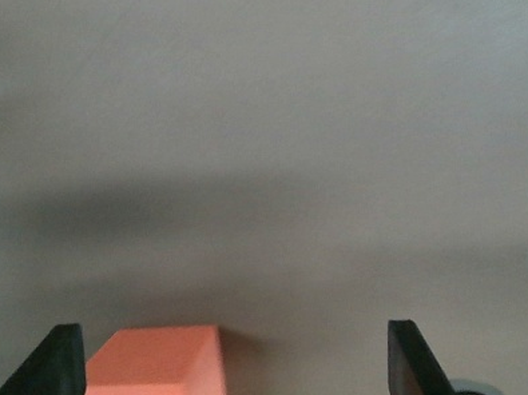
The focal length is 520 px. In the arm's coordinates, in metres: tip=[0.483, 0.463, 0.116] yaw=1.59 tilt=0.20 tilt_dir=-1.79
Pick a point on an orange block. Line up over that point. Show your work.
Orange block: at (153, 388)
Where the gripper would land: (290, 237)
Error right in the image ≈ -0.053 m
Error up in the image ≈ -0.054 m
Image right, in the arm's axes = (cos(yaw), sin(yaw)) = (cos(1.59), sin(1.59)) = (-0.019, 1.000)
Image up, in the arm's axes = (-sin(yaw), cos(yaw)) = (-1.000, -0.019)
Move = error right * image right + error up * image up = -0.053 * (-0.019, 1.000) + (-0.054) * (-1.000, -0.019) = (0.055, -0.052) m
Target = tip + move = (0.483, 0.463) + (0.055, -0.052) = (0.538, 0.411) m
Distance to move = sqrt(0.055^2 + (-0.052)^2) = 0.076 m
Lined up to begin with (within 0.02 m)? 0.076 >= 0.02, so no
